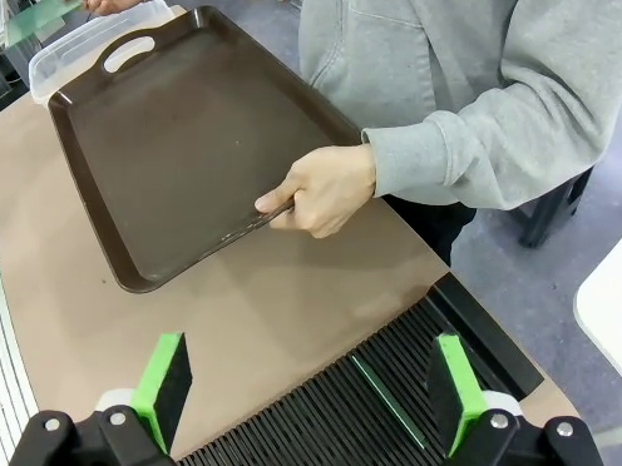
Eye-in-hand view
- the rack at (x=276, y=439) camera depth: 48 cm
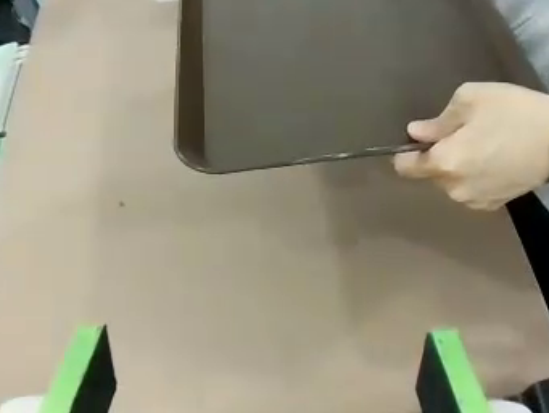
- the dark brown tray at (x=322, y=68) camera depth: 47 cm
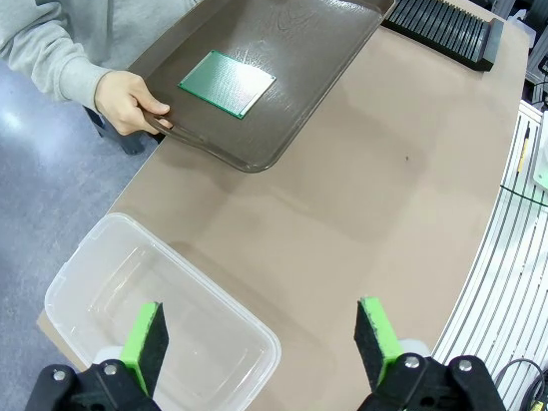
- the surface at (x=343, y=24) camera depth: 51 cm
